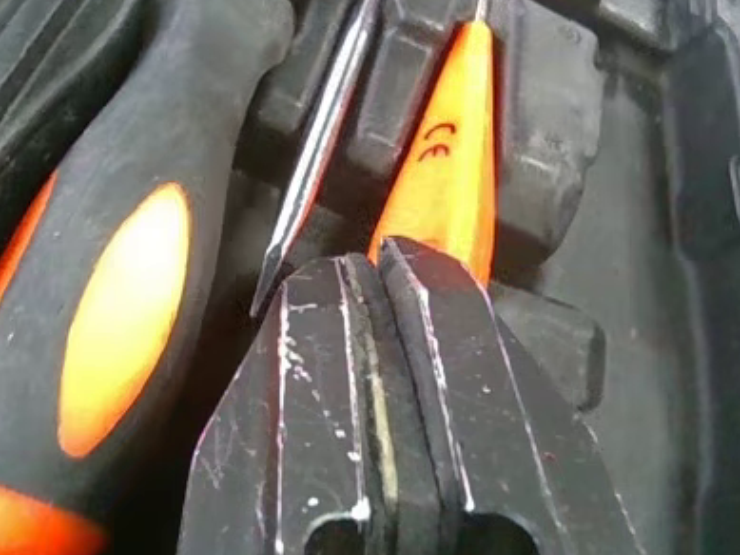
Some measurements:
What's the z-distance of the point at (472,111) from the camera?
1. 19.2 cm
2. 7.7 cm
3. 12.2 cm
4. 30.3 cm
3. 12.2 cm

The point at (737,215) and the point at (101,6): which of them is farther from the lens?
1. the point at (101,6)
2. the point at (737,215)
2. the point at (737,215)

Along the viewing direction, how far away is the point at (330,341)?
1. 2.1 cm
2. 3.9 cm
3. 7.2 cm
3. 7.2 cm

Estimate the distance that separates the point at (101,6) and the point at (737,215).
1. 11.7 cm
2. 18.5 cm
1. 11.7 cm

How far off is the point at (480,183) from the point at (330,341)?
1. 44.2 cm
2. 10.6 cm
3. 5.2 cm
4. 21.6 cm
3. 5.2 cm

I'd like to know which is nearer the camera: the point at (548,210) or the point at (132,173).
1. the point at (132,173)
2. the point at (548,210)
1. the point at (132,173)

